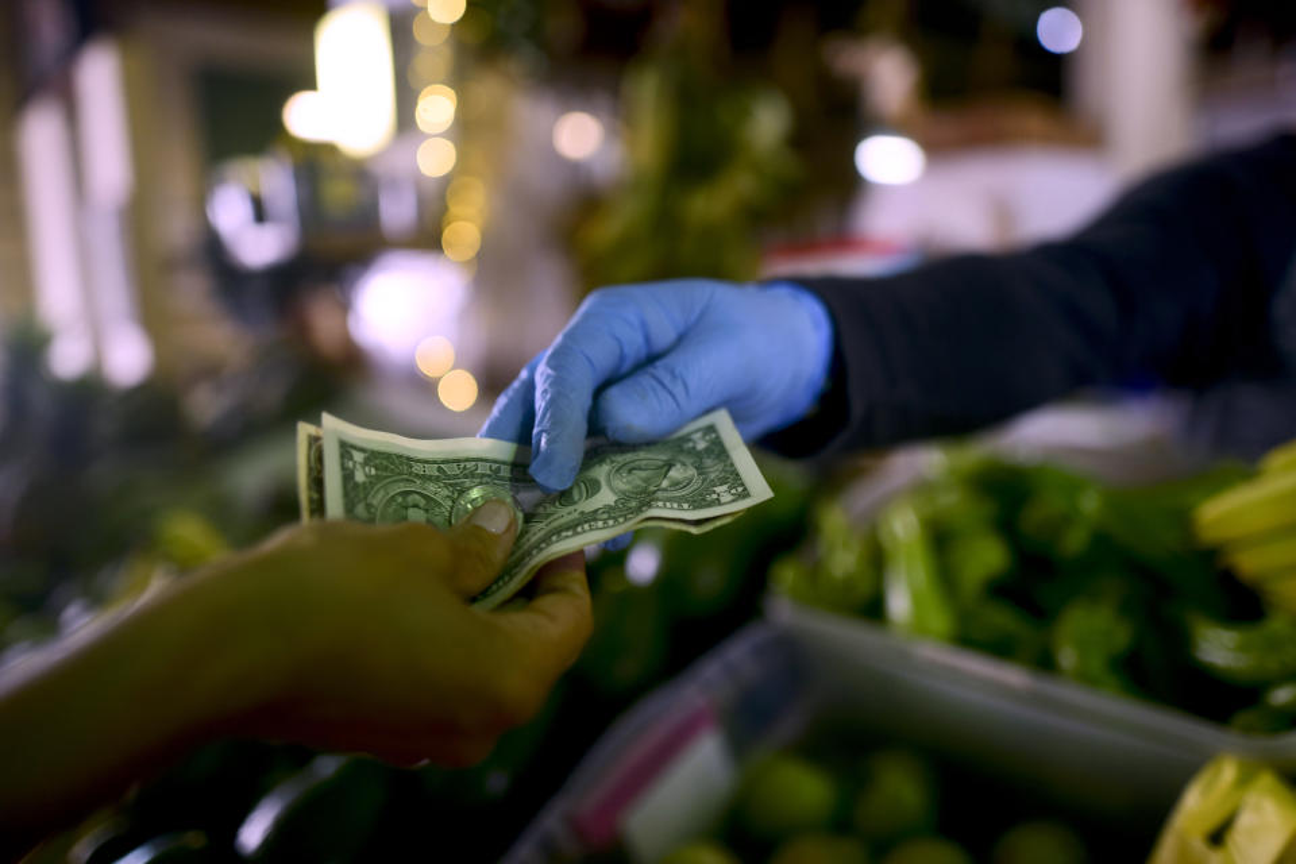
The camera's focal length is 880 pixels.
Q1. Length of the one dollar bill located at (500, 470) (longest side)?
a. 0.142 meters b. 0.080 meters
A1. a. 0.142 meters

Q2. How far is the blue latex glove located at (667, 369) to the one dollar bill located at (500, 470)?
a. 0.083 meters b. 0.051 meters
A2. a. 0.083 meters

Q3. Need depth of the one dollar bill located at (500, 470) from the camera.
a. 0.272 meters b. 0.126 meters
A3. a. 0.272 meters

